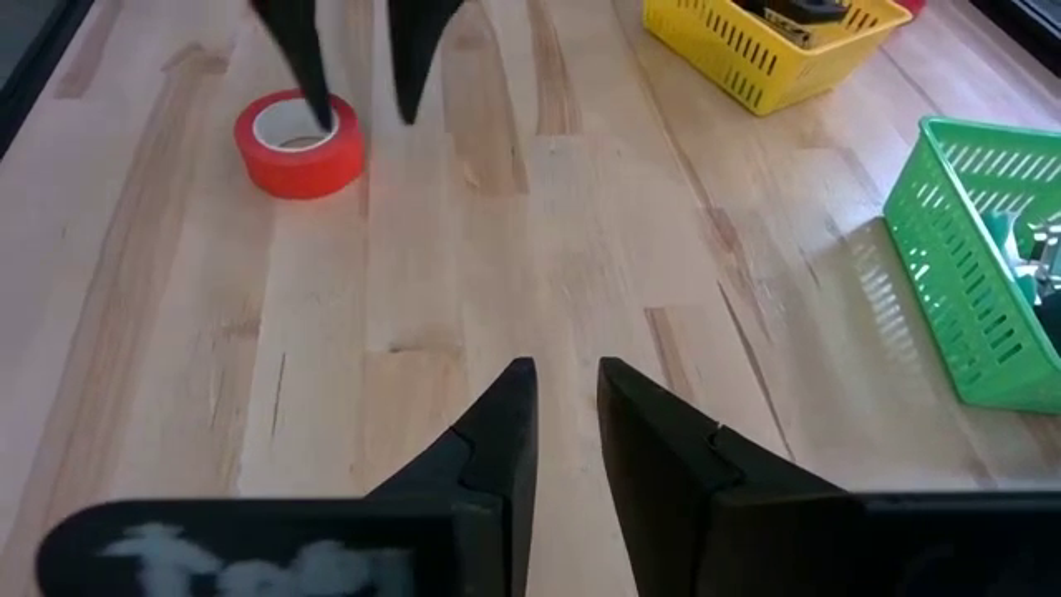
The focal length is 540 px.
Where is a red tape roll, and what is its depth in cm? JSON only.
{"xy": [300, 173], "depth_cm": 27.2}
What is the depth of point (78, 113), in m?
0.302
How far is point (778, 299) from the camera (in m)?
0.275
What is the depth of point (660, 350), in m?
0.251
